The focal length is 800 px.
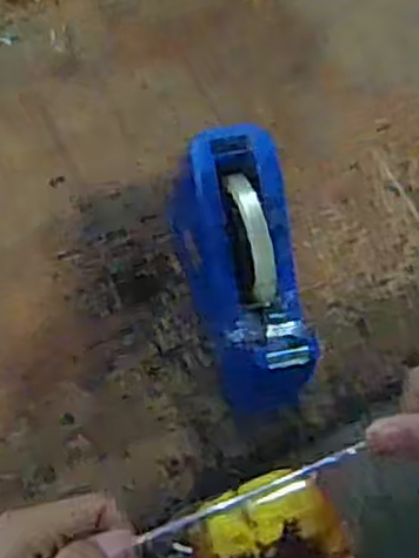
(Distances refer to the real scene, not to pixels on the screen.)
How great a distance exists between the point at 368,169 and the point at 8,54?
0.345 metres

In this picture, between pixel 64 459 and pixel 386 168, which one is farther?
pixel 386 168

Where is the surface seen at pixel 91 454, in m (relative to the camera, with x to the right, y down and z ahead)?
(-0.090, 0.131, 0.625)

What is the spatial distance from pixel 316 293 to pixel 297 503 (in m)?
0.340

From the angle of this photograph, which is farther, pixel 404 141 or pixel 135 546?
pixel 404 141

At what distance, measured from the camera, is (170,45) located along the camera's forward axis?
0.740 metres

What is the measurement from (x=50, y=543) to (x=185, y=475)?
28.8cm

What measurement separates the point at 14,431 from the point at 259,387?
7.54 inches

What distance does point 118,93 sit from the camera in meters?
0.723

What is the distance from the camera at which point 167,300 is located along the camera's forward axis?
0.671m

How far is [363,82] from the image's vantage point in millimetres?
752

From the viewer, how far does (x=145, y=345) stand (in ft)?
2.164

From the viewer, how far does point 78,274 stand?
66.6cm

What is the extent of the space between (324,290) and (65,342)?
0.720 ft

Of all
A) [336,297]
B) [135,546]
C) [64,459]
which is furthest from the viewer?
[336,297]

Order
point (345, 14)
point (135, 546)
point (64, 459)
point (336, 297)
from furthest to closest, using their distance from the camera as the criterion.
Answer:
point (345, 14), point (336, 297), point (64, 459), point (135, 546)

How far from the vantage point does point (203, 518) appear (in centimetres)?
36.4

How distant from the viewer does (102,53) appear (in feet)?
2.394

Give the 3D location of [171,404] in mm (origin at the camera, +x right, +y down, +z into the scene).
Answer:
(-31, 96, 644)

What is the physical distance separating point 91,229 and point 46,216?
40mm

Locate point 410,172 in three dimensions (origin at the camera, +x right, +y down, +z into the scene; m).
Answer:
(0.179, -0.097, 0.731)

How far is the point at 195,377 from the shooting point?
654mm

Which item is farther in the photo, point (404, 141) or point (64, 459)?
point (404, 141)
